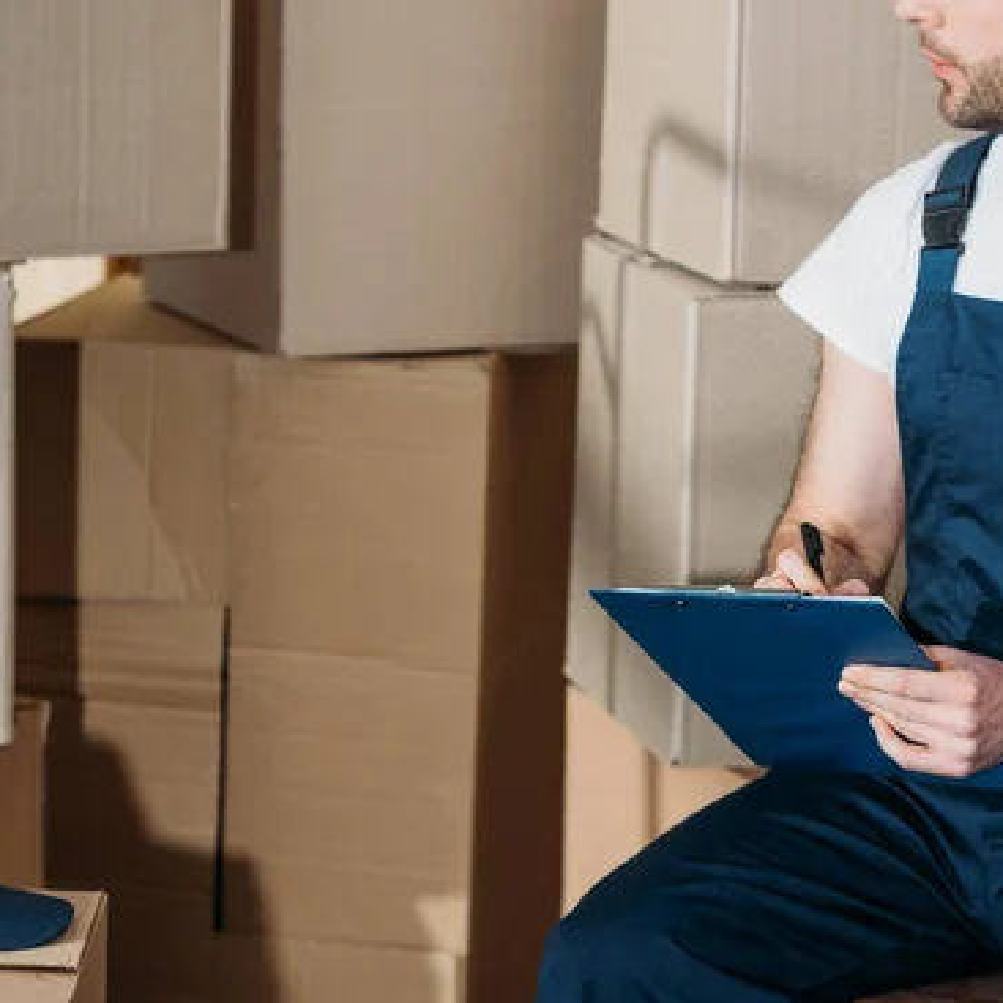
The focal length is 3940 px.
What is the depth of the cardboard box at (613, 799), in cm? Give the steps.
Opposite edges: (569, 687), (563, 912)
Physical size ≈ 20.3 cm
Size in pixels = sqrt((569 - 563)^2 + (912 - 687)^2) = 225 px
Depth = focal length * physical size / size in pixels = 3940 * 20.3 / 225 = 355.5 cm
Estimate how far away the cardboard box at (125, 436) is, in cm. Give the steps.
Opposite edges: (125, 271), (125, 599)
Physical size ≈ 31.7 cm
Size in pixels = 599 - 271 = 328 px
Depth = focal length * physical size / size in pixels = 3940 * 31.7 / 328 = 380.8 cm
